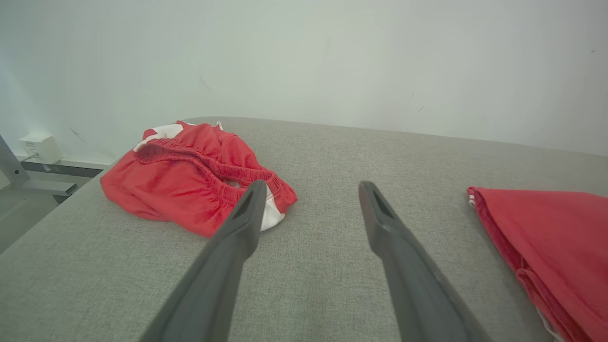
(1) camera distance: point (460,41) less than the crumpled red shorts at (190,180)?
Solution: No
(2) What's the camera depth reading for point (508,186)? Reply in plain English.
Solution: The distance between the lens and point (508,186) is 30.3 centimeters.
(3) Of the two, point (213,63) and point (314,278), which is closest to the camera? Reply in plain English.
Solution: Between point (314,278) and point (213,63), the nearer to the camera turns out to be point (314,278).
